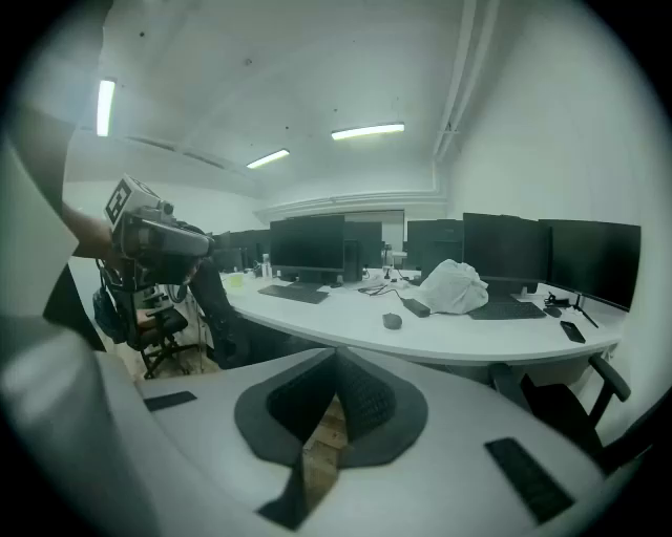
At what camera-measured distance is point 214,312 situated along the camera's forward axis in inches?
26.07

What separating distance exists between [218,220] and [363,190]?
11.960ft

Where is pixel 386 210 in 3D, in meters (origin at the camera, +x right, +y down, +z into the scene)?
(1.258, -1.494, 3.740)

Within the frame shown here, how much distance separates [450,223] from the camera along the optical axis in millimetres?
885

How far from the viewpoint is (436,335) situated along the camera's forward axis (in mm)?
438

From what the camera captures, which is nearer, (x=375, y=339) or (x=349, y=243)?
(x=375, y=339)

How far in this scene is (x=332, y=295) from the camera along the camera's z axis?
2.777ft

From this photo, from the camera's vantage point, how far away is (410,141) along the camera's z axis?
260.8 cm

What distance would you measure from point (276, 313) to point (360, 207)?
3.73 metres

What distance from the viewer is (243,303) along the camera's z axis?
0.72 m

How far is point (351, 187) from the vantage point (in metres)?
3.52

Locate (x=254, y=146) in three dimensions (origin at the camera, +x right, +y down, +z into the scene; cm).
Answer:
(-198.8, -299.2, 300.3)

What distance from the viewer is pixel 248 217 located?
13.701 feet

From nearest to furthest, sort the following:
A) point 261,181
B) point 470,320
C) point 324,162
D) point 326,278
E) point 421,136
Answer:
point 470,320, point 326,278, point 421,136, point 324,162, point 261,181

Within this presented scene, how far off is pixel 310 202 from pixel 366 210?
1.48 m

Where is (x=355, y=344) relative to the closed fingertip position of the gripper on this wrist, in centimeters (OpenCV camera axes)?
(6.4, 17.6, 34.7)

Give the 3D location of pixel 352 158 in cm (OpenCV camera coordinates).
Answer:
(36.9, -265.4, 332.6)

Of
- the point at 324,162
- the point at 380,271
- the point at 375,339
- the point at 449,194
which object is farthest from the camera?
the point at 324,162

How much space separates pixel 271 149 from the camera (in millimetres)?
3223

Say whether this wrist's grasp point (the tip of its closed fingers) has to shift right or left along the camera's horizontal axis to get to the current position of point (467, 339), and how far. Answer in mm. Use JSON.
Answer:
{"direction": "right", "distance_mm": 415}

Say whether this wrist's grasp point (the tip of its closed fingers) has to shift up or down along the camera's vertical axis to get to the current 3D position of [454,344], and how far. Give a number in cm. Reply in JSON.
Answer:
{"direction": "down", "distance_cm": 16.8}

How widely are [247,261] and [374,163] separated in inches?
134.07

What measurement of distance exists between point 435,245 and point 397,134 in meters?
3.14

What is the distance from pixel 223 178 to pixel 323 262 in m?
4.48

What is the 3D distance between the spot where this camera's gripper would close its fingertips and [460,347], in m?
0.47

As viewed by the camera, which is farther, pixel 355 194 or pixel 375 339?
pixel 355 194
